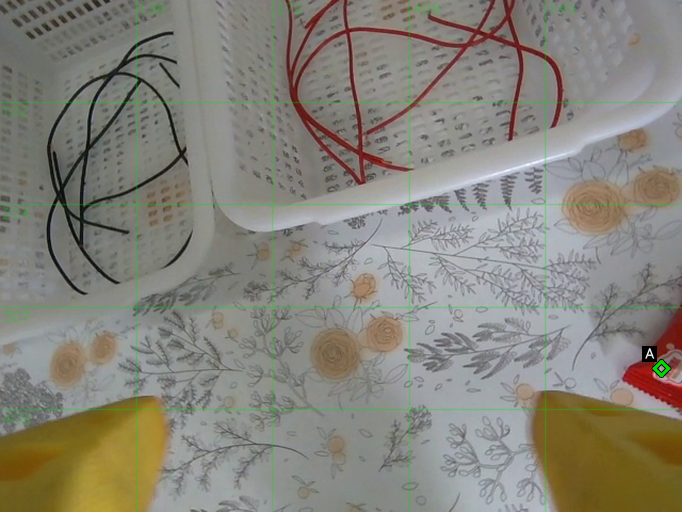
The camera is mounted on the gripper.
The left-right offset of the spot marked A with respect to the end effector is 18.9 cm to the right.
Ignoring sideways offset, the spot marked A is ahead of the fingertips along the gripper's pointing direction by 12.3 cm.
